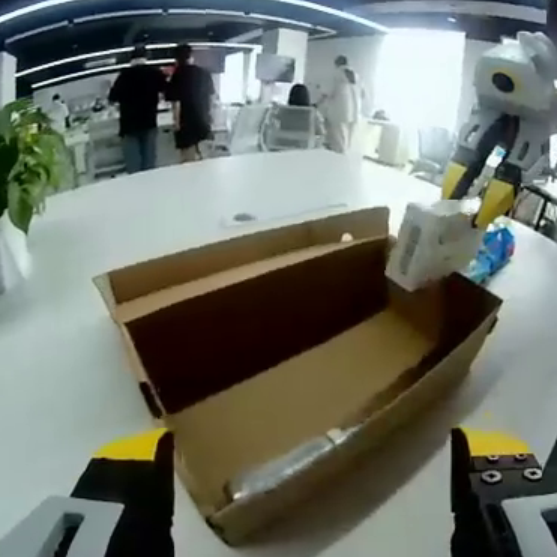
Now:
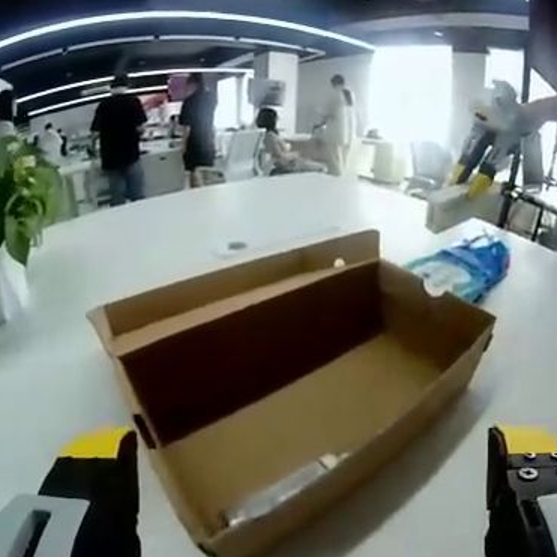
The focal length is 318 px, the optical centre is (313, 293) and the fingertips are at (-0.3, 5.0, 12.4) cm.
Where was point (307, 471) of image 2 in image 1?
[313, 445]
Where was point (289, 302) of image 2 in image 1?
[295, 274]
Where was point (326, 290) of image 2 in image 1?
[333, 264]
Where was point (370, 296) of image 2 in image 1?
[376, 272]
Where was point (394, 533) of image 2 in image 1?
[395, 511]
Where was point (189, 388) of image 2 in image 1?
[196, 356]
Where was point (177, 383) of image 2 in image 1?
[183, 352]
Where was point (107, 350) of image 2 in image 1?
[112, 316]
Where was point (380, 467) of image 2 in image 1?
[385, 442]
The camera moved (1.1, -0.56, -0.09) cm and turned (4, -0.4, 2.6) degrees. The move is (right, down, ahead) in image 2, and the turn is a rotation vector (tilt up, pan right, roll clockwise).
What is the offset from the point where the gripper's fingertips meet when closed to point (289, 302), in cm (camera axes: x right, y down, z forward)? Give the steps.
Same point in image 1: (295, 274)
Lens distortion: too large to triangulate
Depth: about 29.1 cm
Right of the camera = (x - centre x) * depth / focal length = (289 - 313) * 29.1 / 318 = -2.2 cm
Down from the camera = (y - centre y) * depth / focal length = (302 - 293) * 29.1 / 318 = 0.8 cm
Offset = (right, down, depth) - fingertips = (-2.2, 0.8, 29.1) - (-0.3, 5.0, 12.4) = (-1.9, -4.2, 16.7) cm
Between the fingers? no
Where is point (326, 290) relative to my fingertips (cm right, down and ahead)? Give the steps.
Same point in image 1: (333, 264)
Lens distortion: small
Without the rotation = (333, 264) rotated by (-4, 0.4, -2.6) degrees = (334, 285)
Shift in x = 334 - 326 = 8 px, too small to triangulate
Depth: about 31.8 cm
Right of the camera = (x - centre x) * depth / focal length = (326 - 313) * 31.8 / 318 = 1.3 cm
Down from the camera = (y - centre y) * depth / focal length = (290 - 293) * 31.8 / 318 = -0.3 cm
Offset = (right, down, depth) - fingertips = (1.3, -0.3, 31.8) - (-0.3, 5.0, 12.4) = (1.6, -5.3, 19.4) cm
Between the fingers? no
